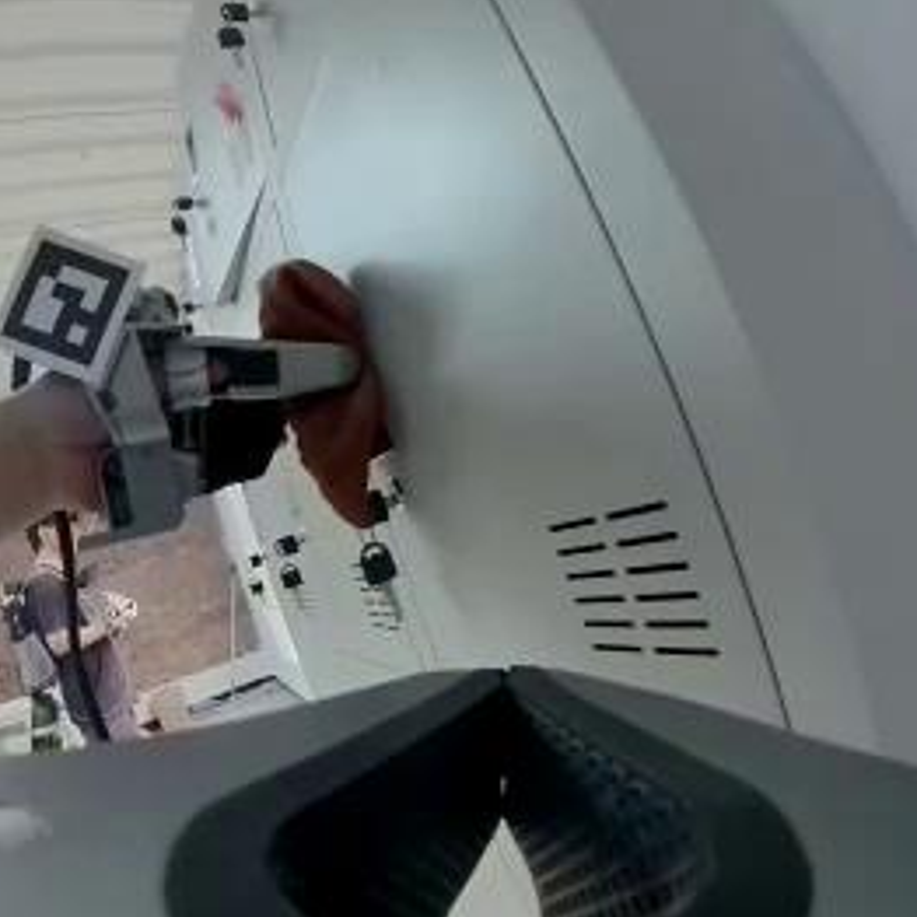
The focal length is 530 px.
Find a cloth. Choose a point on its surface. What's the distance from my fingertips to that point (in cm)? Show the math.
Where the fingertips would meet: at (473, 664), depth ≈ 10.7 cm
Cloth: at (341, 428), depth ≈ 29.4 cm
Ahead = object depth − fingertip depth = 29.4 − 10.7 = 18.7 cm
Right of the fingertips ≈ -8.7 cm
Down from the fingertips ≈ -4.6 cm
Distance = √(ahead² + right² + down²) = √(18.7² + (-8.7)² + (-4.6)²) = 21.1 cm
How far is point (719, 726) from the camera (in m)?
0.078
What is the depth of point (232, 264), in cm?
54.1
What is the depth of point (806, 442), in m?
0.137
